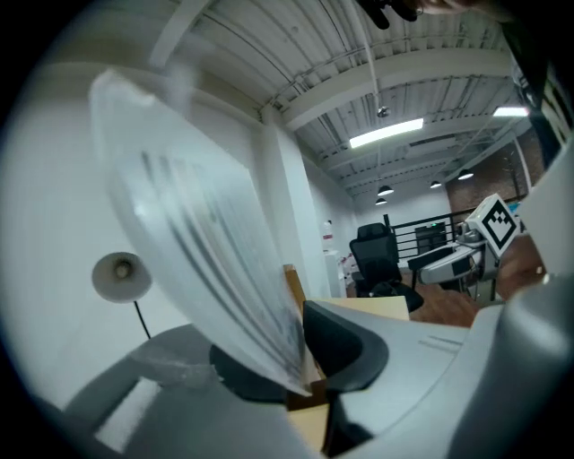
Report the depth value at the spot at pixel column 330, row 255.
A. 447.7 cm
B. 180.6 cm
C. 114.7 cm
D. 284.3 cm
B
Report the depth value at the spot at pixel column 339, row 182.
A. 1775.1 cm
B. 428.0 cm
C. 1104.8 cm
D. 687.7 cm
B
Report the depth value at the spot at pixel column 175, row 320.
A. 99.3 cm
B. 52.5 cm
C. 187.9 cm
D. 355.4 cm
B
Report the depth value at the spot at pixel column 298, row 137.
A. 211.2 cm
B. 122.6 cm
A
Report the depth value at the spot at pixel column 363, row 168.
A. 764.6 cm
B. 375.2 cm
B
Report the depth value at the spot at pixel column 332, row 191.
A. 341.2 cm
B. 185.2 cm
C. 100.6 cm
A
